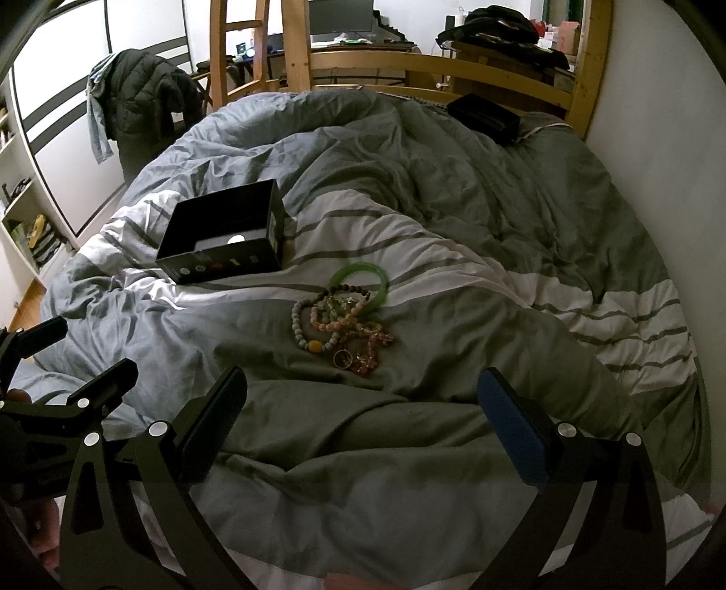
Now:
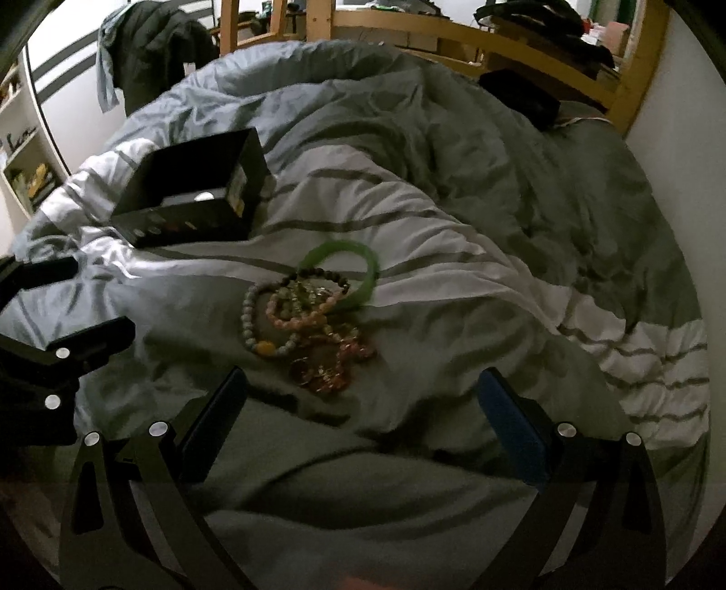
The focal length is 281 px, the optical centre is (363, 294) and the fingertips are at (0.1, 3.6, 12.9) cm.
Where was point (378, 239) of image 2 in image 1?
[385, 258]
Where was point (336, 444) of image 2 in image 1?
[380, 397]
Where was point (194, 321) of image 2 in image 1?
[255, 333]
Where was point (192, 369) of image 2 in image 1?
[259, 368]
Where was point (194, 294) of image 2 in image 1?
[251, 314]
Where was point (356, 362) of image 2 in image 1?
[382, 347]
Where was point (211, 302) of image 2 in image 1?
[267, 318]
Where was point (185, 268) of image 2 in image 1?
[234, 296]
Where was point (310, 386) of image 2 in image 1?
[351, 368]
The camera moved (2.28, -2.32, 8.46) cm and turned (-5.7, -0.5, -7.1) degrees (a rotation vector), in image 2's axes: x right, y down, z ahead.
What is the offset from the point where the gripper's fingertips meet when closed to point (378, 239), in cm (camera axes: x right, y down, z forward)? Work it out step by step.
Same point in image 1: (385, 258)
Lens distortion: small
Without the rotation = (385, 258) rotated by (5.7, 0.5, 7.1) degrees = (394, 232)
Shift in x = 394 − 378 = 16 px
Pixels from centre = 394 − 363 = 31 px
Depth = (focal length × move right − pixels from centre × move ahead) ÷ shift = (281 × 2.28 − 31 × 8.46) ÷ 16 = (640.68 − 262.26) ÷ 16 = 378.42 ÷ 16 = 23.7 cm
Right of the camera = (x − centre x) × depth ÷ focal length = (378 − 363) × 23.7 ÷ 281 = 1.3 cm
Down from the camera = (y − centre y) × depth ÷ focal length = (239 − 294) × 23.7 ÷ 281 = -4.6 cm
From the fingertips = (right, down, depth) − fingertips = (1.3, -4.6, 23.7) − (0.1, 3.6, 12.9) = (1.2, -8.2, 10.8) cm
Between the fingers? no
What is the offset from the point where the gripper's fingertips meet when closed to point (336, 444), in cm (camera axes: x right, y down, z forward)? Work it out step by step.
Same point in image 1: (380, 397)
Lens distortion: too large to triangulate
Depth ≈ 15.1 cm
Right of the camera ≈ -1.6 cm
Down from the camera ≈ 9.0 cm
From the fingertips = (right, down, depth) − fingertips = (-1.6, 9.0, 15.1) − (0.1, 3.6, 12.9) = (-1.7, 5.4, 2.2) cm
Between the fingers? no
